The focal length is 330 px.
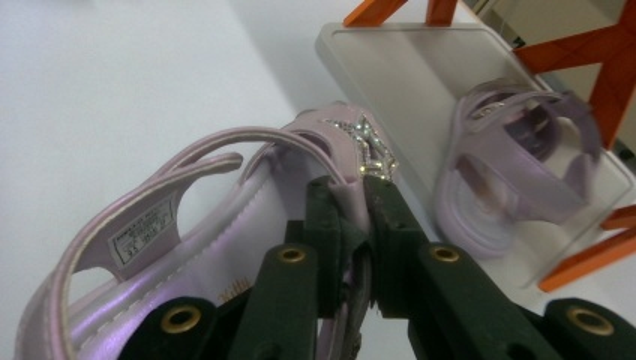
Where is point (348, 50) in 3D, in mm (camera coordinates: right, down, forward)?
(25, -103, 258)

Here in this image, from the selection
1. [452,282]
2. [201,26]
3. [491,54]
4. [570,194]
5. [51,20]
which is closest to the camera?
[452,282]

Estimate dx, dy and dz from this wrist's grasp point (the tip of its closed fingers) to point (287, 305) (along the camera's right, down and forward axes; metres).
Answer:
(-0.014, 0.015, -0.056)

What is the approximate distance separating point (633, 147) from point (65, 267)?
1.950 m

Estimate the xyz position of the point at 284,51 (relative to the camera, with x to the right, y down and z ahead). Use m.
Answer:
(-0.025, -0.096, 0.243)

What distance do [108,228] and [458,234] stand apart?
0.161 meters

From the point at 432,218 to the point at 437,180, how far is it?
1.10 inches

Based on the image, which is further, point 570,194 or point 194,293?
point 570,194

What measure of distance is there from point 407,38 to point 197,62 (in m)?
0.195

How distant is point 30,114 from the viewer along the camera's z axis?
0.153 m

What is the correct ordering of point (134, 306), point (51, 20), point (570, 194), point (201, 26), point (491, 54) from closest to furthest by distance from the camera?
1. point (134, 306)
2. point (570, 194)
3. point (51, 20)
4. point (201, 26)
5. point (491, 54)

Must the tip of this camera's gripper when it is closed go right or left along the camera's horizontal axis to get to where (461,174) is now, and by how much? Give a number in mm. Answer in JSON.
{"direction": "right", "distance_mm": 77}

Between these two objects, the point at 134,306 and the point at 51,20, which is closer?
the point at 134,306

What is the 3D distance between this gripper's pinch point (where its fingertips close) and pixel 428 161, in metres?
0.136

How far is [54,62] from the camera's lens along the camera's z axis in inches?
6.74

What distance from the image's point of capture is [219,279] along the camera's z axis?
0.131 meters

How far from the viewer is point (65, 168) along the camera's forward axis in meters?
0.146

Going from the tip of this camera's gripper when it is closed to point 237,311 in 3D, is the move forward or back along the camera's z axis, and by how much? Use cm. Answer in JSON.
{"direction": "back", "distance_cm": 4.8}

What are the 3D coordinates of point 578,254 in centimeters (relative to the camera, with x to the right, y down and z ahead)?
(16.2, 4.6, 20.1)

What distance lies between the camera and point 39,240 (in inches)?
5.07

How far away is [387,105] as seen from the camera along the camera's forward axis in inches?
9.55

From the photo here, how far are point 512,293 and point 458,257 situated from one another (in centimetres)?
15.1

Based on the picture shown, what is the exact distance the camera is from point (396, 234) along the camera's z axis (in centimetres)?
7.6

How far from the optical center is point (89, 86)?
6.75 inches

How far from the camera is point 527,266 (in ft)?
0.672

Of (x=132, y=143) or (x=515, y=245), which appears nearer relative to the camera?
(x=132, y=143)

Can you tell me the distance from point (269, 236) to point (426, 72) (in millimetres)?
215
